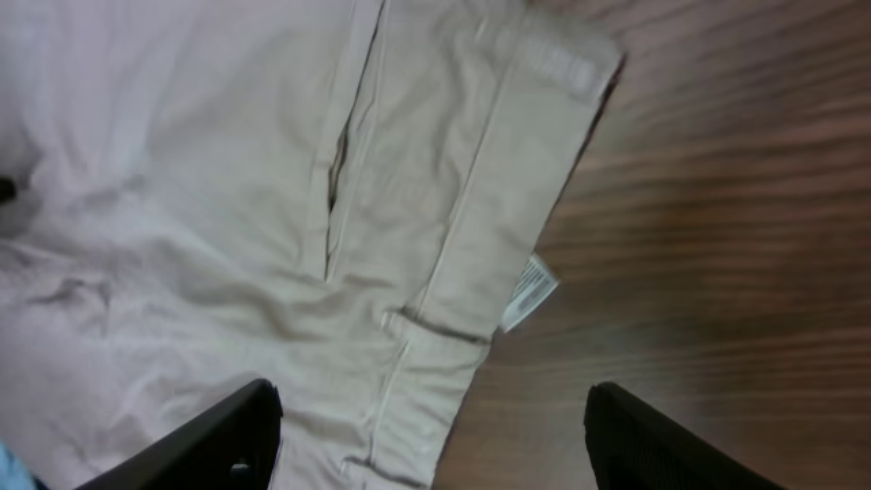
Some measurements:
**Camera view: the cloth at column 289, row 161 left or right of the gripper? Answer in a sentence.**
To grasp the cloth at column 289, row 161, the jaws have to slide left.

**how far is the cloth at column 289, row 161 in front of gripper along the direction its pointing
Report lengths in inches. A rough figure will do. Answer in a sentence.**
The fingertips would come level with the cloth at column 289, row 161 after a forward move of 7 in.

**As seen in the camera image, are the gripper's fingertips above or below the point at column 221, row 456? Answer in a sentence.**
In the camera image, the gripper's fingertips are above the point at column 221, row 456.

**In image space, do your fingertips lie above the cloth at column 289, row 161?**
No.

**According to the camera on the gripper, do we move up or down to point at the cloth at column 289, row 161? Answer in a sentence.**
To be aimed dead at the cloth at column 289, row 161, I should move in my camera view up.

